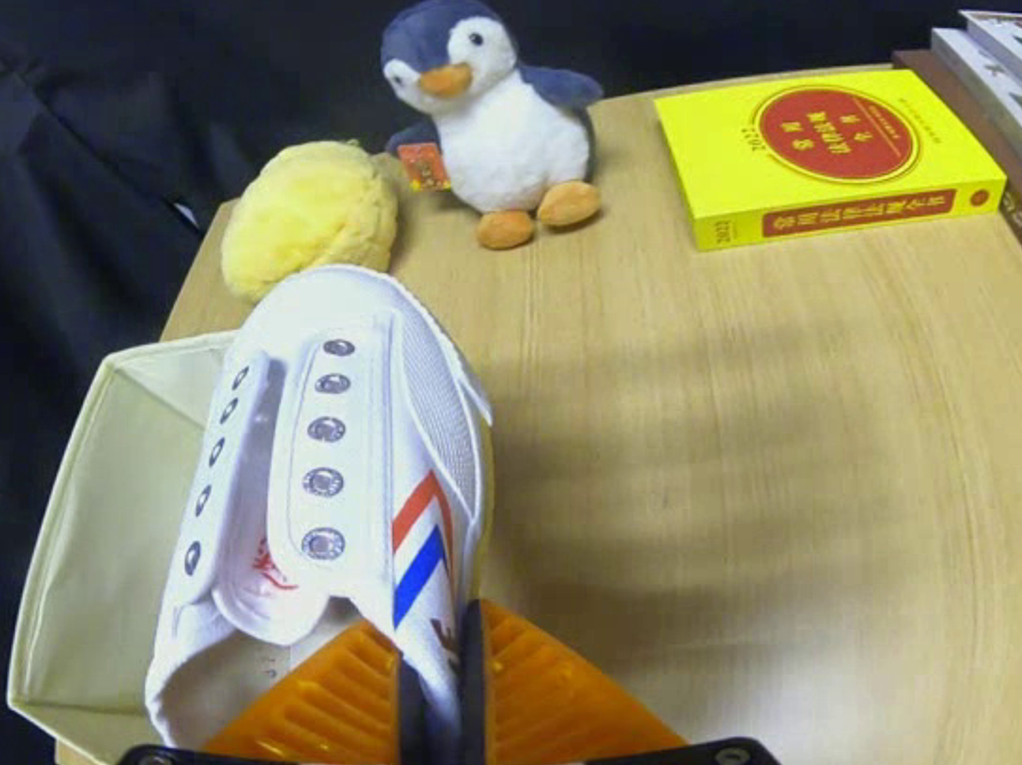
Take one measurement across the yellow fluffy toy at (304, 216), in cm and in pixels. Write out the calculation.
Physical size ≈ 15.1 cm
Edge pixels: (220, 237), (396, 194)
Size in pixels = √((396 - 220)² + (237 - 194)²) = 181 px
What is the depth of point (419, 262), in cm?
52.8
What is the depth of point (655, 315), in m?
0.40
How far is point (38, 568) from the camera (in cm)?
28.0
